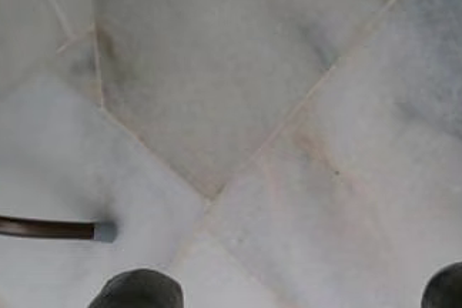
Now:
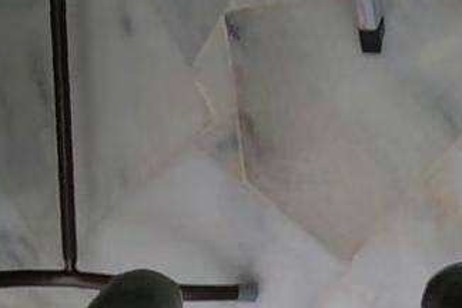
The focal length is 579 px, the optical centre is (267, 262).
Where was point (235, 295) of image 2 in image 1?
[91, 234]
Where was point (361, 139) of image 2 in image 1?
[228, 67]
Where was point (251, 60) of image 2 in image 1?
out of view
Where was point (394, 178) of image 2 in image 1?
[261, 112]
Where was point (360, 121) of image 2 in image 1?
[227, 48]
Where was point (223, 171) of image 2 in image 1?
[78, 98]
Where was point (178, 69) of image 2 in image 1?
out of view
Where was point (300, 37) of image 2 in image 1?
out of view
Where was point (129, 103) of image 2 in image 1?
out of view
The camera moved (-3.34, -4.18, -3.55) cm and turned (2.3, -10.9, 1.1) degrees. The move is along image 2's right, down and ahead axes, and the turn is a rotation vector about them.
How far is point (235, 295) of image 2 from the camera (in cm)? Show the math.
Match in image 1: (91, 234)
Lens distortion: small
With the camera's turn undone = (91, 234) rotated by (-2.3, 10.9, -1.1) degrees = (206, 260)
Disparity in y = 260 - 295 = -35 px
Pixels from centre = 260 - 262 = -2 px
Depth = (focal length * move down - pixels from centre * move ahead) / disparity = (579 * (-4.18) - (-2) * (-3.55)) / (-35) = (-2420.22 - 7.1) / (-35) = -2427.32 / (-35) = 69.4 cm
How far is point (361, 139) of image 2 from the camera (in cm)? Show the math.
Match in image 1: (228, 67)
Lens distortion: small
With the camera's turn undone = (228, 67) rotated by (-2.3, 10.9, -1.1) degrees = (335, 91)
Disparity in y = 91 - 139 = -48 px
Pixels from centre = 91 - 262 = -171 px
Depth = (focal length * move down - pixels from centre * move ahead) / disparity = (579 * (-4.18) - (-171) * (-3.55)) / (-48) = (-2420.22 - 607.05) / (-48) = -3027.27 / (-48) = 63.1 cm
